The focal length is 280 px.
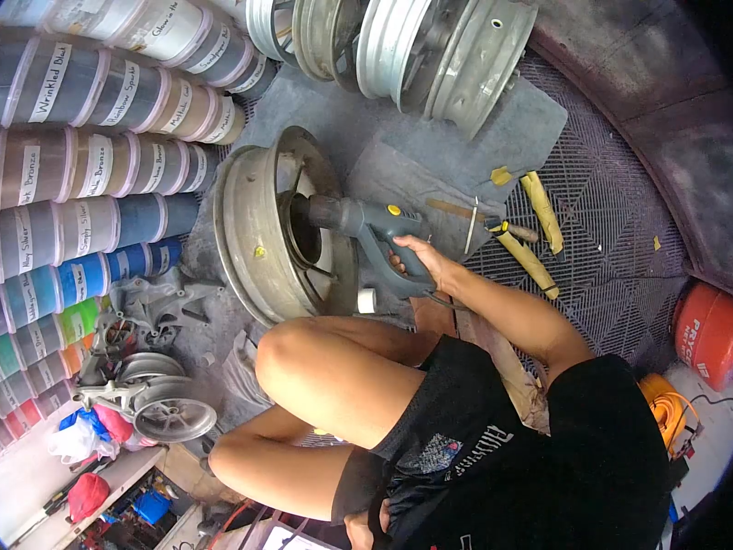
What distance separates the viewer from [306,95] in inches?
24.59

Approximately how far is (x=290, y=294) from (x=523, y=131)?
662 millimetres

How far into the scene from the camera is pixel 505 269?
2.183ft

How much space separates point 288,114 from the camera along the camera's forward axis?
2.130ft

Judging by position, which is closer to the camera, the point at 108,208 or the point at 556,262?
the point at 108,208

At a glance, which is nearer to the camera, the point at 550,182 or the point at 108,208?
the point at 108,208

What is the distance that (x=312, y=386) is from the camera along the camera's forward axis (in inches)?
11.65

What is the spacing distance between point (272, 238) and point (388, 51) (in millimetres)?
337

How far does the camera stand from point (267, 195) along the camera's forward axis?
0.34 meters

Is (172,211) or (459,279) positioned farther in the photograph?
(172,211)

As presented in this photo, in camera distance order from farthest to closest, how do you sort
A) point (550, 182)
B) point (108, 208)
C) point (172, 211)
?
point (172, 211) > point (550, 182) > point (108, 208)

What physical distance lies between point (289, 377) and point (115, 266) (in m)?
0.65

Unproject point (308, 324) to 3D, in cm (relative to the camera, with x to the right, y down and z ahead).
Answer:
(-7.5, 6.5, 36.1)

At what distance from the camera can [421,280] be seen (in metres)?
0.48

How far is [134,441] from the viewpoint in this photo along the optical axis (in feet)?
2.89

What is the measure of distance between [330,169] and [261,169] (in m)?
0.33

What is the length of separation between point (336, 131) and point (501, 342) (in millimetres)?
599

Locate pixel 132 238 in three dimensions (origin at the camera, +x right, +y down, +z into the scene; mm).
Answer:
(-600, -92, 536)

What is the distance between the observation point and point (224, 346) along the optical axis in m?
0.86

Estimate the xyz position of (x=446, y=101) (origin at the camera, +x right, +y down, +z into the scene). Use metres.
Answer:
(0.139, -0.285, 0.389)

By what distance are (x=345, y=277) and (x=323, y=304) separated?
0.356 feet

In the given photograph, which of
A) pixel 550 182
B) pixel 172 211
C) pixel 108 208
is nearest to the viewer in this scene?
pixel 108 208

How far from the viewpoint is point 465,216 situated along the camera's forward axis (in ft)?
2.08
